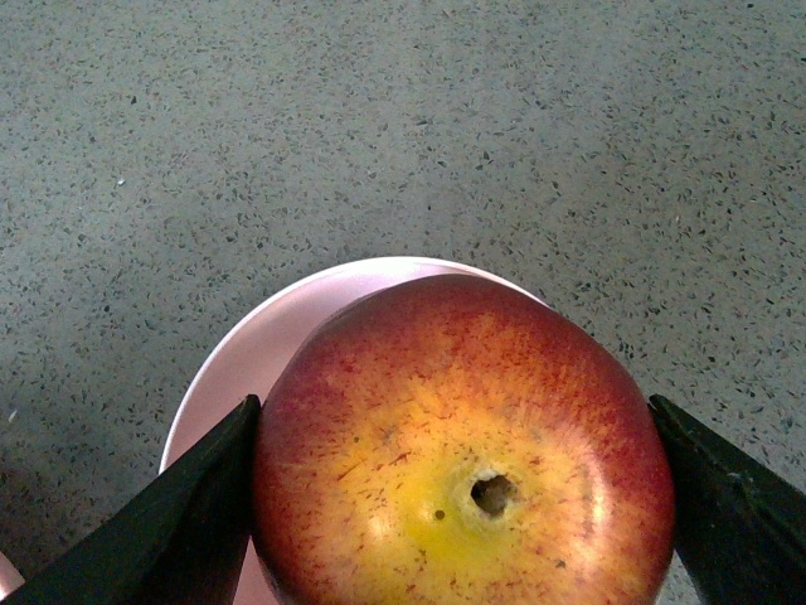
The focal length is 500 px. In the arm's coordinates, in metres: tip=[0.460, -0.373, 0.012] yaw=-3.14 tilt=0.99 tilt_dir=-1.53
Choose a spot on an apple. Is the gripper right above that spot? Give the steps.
Apple: pixel (457, 450)
Where the gripper would land: (446, 415)
Offset right in the picture ~ 0.000 m
Offset up in the picture ~ -0.012 m
Picture right, in the arm's axes = (cos(yaw), sin(yaw)) = (cos(-3.14), sin(-3.14)) = (-1.000, -0.002)
Picture up, in the arm's axes = (-sin(yaw), cos(yaw)) = (0.002, -1.000)
Move = offset right * picture right + offset up * picture up = 0.000 * (-1.000, -0.002) + (-0.012) * (0.002, -1.000) = (0.000, 0.012) m
Goal = tip + move = (0.460, -0.373) + (0.000, 0.012) = (0.460, -0.361) m
Distance to move = sqrt(0.000**2 + 0.012**2) = 0.012 m
Lined up (within 0.02 m)? 0.012 < 0.02, so yes
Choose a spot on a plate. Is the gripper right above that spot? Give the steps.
Plate: pixel (253, 353)
Where the gripper would land: (446, 415)
Offset right in the picture ~ -0.051 m
Offset up in the picture ~ 0.024 m
Picture right, in the arm's axes = (cos(yaw), sin(yaw)) = (cos(-3.14), sin(-3.14)) = (-1.000, -0.002)
Picture up, in the arm's axes = (-sin(yaw), cos(yaw)) = (0.002, -1.000)
Move = offset right * picture right + offset up * picture up = -0.051 * (-1.000, -0.002) + 0.024 * (0.002, -1.000) = (0.051, -0.024) m
Goal = tip + move = (0.460, -0.373) + (0.051, -0.024) = (0.511, -0.397) m
Distance to move = sqrt(0.051**2 + (-0.024)**2) = 0.056 m
Lined up (within 0.02 m)? 0.056 >= 0.02, so no
